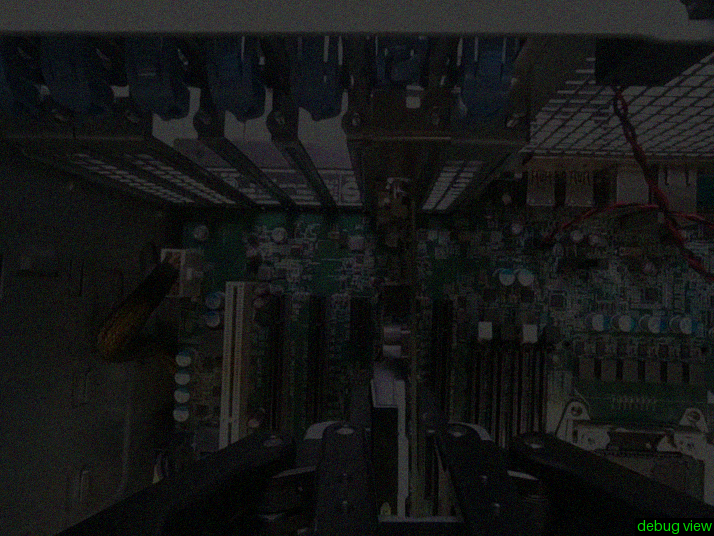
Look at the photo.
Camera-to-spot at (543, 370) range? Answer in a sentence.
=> The distance from the camera to the spot at (543, 370) comes out to 8.4 in.
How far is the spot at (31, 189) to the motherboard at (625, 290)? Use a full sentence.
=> The distance from the spot at (31, 189) to the motherboard at (625, 290) is 9.9 in.
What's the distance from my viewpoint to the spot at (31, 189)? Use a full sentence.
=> The camera is separated from the spot at (31, 189) by 5.5 in.
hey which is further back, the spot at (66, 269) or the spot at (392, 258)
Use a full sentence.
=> Between the spot at (66, 269) and the spot at (392, 258), the object deeper in the scene is the spot at (392, 258).
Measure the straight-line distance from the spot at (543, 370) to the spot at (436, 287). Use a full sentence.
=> The distance of the spot at (543, 370) from the spot at (436, 287) is about 2.6 in.
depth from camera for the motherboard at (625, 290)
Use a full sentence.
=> The camera sees the motherboard at (625, 290) at a depth of 8.5 in.
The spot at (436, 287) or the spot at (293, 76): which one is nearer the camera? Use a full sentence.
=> Looking at the spot at (436, 287) and the spot at (293, 76), the camera sits closer to the spot at (293, 76).
